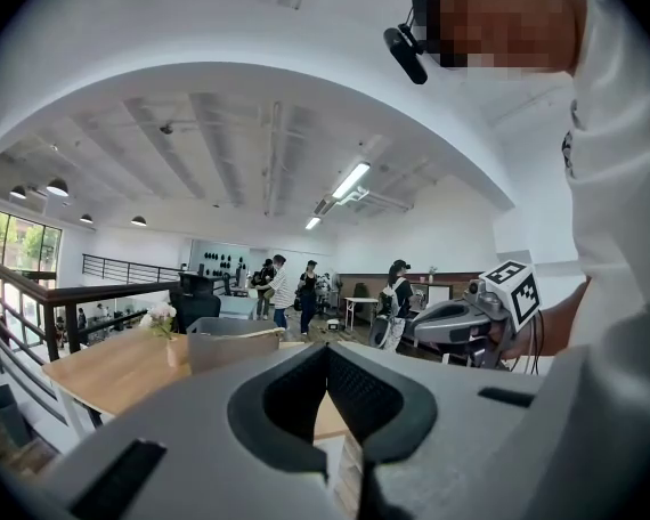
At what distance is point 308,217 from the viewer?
19.291ft

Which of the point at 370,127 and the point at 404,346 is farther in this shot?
the point at 404,346

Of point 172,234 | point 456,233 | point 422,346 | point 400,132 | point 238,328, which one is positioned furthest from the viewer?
point 172,234

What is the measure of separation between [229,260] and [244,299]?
3760mm

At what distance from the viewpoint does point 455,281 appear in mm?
2281

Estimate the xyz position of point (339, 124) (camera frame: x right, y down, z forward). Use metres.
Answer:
(0.224, -2.039, 2.203)

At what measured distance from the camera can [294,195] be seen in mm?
4702

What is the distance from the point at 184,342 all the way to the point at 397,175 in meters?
3.685

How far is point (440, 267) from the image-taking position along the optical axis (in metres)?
2.585

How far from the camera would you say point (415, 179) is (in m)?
2.891

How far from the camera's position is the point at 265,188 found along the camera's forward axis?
13.893 ft

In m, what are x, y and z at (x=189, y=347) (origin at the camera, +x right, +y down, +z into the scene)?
(-0.489, 0.319, 0.488)

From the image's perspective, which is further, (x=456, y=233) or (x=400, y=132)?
(x=456, y=233)

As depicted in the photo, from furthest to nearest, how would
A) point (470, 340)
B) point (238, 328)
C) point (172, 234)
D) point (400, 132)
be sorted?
point (172, 234), point (400, 132), point (238, 328), point (470, 340)

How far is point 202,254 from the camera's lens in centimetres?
545.9

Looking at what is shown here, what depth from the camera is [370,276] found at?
4576 mm

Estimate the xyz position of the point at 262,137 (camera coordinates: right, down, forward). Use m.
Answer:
(-1.118, -2.236, 2.636)

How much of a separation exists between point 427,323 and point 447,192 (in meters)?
3.290

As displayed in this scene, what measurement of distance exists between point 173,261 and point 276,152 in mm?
5445

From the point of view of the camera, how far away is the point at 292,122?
2.226 metres

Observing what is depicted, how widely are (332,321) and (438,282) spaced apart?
253.4cm

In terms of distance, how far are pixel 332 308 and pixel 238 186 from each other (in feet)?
15.707

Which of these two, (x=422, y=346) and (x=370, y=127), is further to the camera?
(x=422, y=346)
